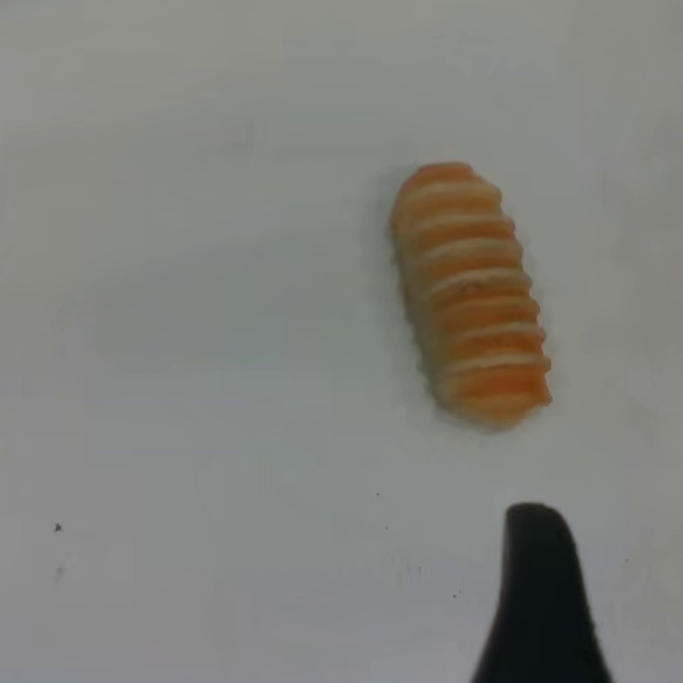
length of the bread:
14.8 cm
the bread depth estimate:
47.0 cm
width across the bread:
6.8 cm
